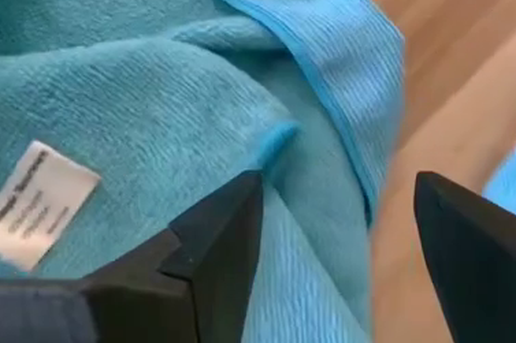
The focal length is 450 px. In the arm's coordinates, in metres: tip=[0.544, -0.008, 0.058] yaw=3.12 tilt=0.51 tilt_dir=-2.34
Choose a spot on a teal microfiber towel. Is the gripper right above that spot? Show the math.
Teal microfiber towel: pixel (156, 36)
Where the gripper would land: (291, 177)
Gap right in the image ~ -0.043 m
Gap up in the image ~ 0.045 m
Image right, in the arm's axes = (cos(yaw), sin(yaw)) = (cos(3.12), sin(3.12)) = (-1.000, 0.022)
Image up, in the arm's axes = (-sin(yaw), cos(yaw)) = (-0.022, -1.000)
Move = gap right * image right + gap up * image up = -0.043 * (-1.000, 0.022) + 0.045 * (-0.022, -1.000) = (0.042, -0.046) m
Goal = tip + move = (0.544, -0.008) + (0.042, -0.046) = (0.586, -0.054) m
Distance to move = sqrt(0.042**2 + (-0.046)**2) = 0.062 m
Lined up (within 0.02 m)? 0.062 >= 0.02, so no
